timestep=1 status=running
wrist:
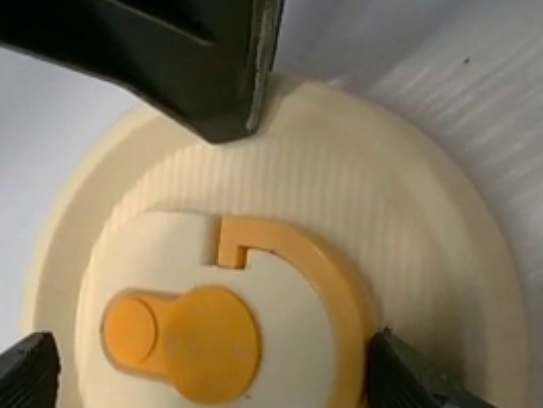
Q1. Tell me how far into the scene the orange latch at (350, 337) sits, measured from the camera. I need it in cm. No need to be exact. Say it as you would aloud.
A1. fifteen centimetres

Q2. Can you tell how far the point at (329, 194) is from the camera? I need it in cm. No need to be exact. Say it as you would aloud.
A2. sixteen centimetres

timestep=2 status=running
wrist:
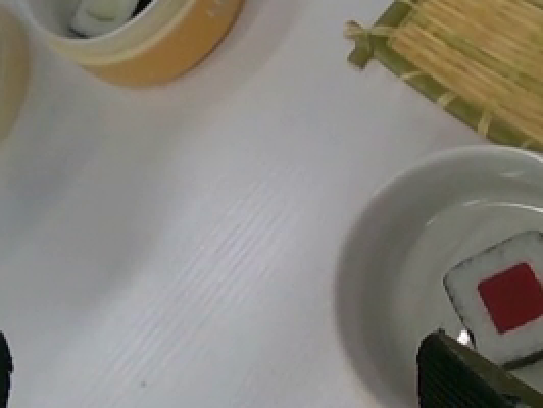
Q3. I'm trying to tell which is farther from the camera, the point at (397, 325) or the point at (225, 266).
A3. the point at (225, 266)

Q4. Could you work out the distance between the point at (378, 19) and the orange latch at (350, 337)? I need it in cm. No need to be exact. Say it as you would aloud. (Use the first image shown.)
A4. seven centimetres

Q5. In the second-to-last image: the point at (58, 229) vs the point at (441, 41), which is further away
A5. the point at (58, 229)

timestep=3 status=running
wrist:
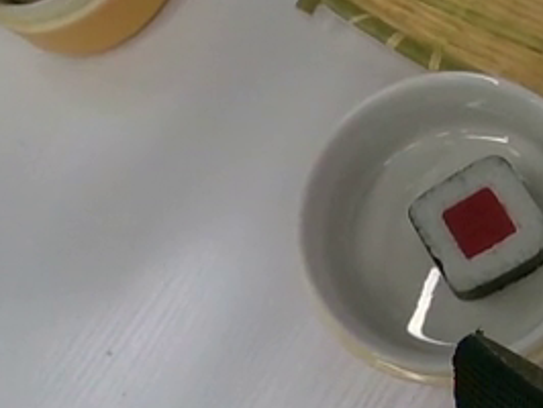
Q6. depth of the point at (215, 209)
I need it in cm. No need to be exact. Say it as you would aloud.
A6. thirty-eight centimetres

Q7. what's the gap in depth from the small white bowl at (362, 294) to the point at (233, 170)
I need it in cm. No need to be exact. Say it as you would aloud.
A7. six centimetres

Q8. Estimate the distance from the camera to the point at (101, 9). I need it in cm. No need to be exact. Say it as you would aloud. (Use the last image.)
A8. thirty-nine centimetres

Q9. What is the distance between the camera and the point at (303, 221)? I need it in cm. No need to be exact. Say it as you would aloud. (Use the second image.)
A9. thirty-eight centimetres

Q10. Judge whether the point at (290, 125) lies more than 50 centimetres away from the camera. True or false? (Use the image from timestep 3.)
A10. false

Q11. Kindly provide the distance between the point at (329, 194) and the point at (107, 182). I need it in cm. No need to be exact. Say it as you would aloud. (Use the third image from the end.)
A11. six centimetres

